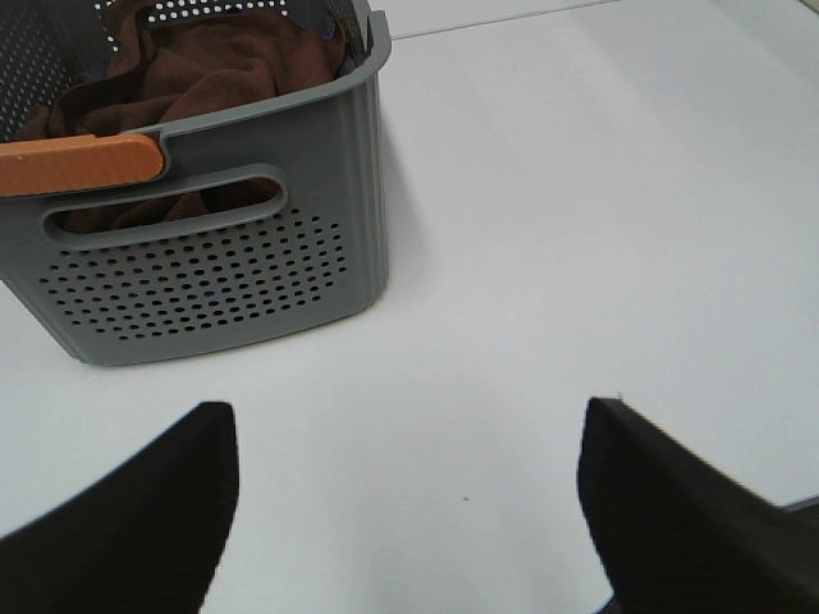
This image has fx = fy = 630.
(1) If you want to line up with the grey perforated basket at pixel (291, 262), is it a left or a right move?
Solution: Left, I think.
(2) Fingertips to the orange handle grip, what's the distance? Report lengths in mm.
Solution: roughly 235 millimetres
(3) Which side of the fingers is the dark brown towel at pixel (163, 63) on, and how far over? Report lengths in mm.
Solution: 174 millimetres left to line up with the dark brown towel at pixel (163, 63).
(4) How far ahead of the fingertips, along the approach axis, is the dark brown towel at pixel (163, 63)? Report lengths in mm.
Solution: Still 396 millimetres.
